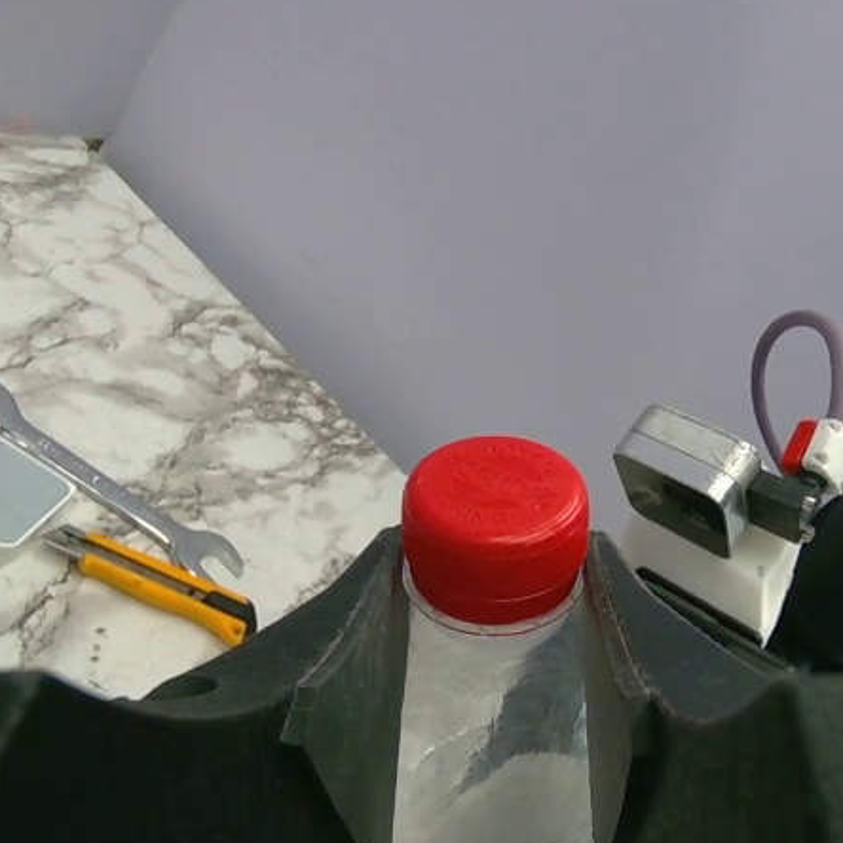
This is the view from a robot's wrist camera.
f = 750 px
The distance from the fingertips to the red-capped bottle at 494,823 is 2.3 inches.
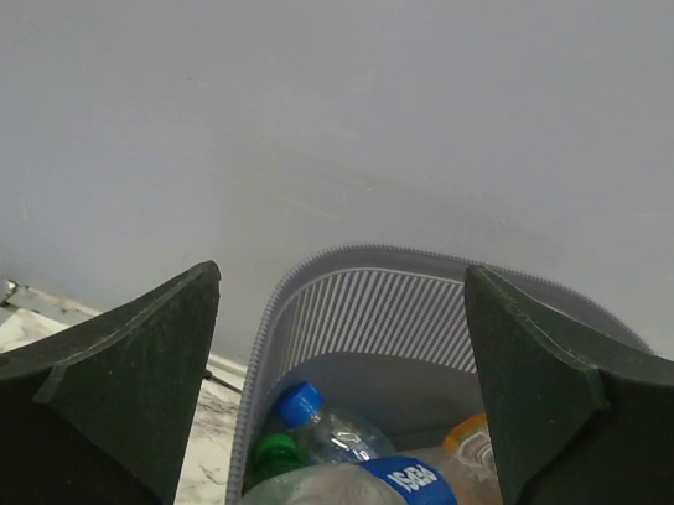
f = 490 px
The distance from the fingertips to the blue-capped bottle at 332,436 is 8.8 inches.
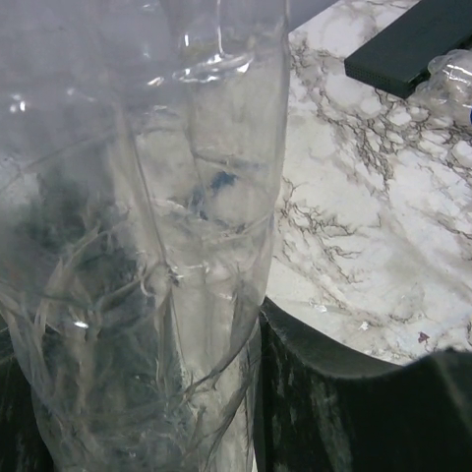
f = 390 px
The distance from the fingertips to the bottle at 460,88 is 16.2 inches.
